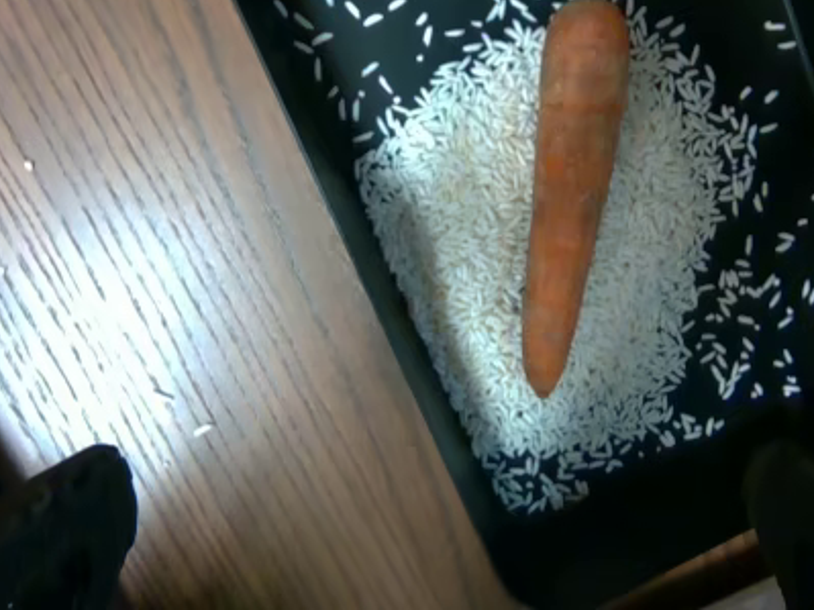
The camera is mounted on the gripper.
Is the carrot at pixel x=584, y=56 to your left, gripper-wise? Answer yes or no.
no
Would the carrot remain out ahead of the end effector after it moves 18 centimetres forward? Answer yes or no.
no
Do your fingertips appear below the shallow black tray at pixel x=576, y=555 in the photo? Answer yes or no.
no
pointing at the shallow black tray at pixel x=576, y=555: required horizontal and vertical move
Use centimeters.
right 4.9 centimetres; down 12.6 centimetres
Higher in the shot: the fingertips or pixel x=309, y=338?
pixel x=309, y=338
